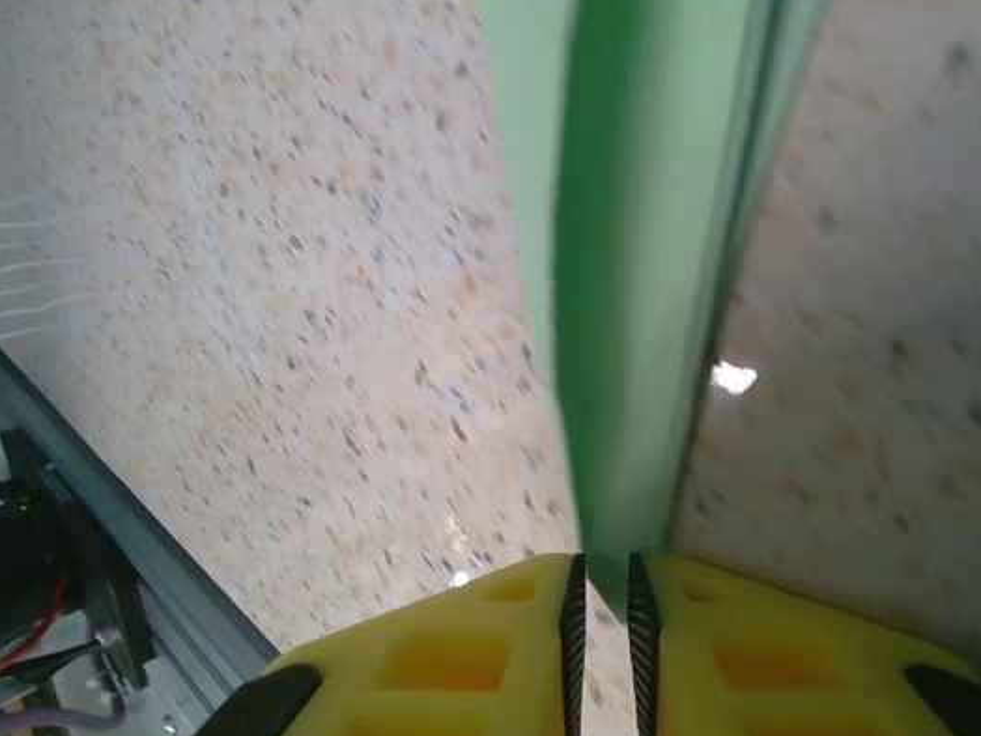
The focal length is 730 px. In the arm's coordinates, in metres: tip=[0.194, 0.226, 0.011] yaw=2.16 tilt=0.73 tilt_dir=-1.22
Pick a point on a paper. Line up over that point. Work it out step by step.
Paper: pixel (641, 198)
Where the gripper would land: (631, 571)
Gap right in the picture: about 0.003 m
Gap up in the picture: about 0.049 m
Picture right, in the arm's axes = (cos(yaw), sin(yaw)) = (cos(2.16), sin(2.16)) = (-0.556, 0.831)
Picture up, in the arm's axes = (-sin(yaw), cos(yaw)) = (-0.831, -0.556)
Move = gap right * picture right + gap up * picture up = 0.003 * (-0.556, 0.831) + 0.049 * (-0.831, -0.556) = (-0.042, -0.025) m
New position = tip + move = (0.194, 0.226) + (-0.042, -0.025) = (0.152, 0.201) m
Distance to move = sqrt((-0.042)^2 + (-0.025)^2) = 0.049 m
Lined up before the move (within 0.02 m)? 0.049 >= 0.02, so no
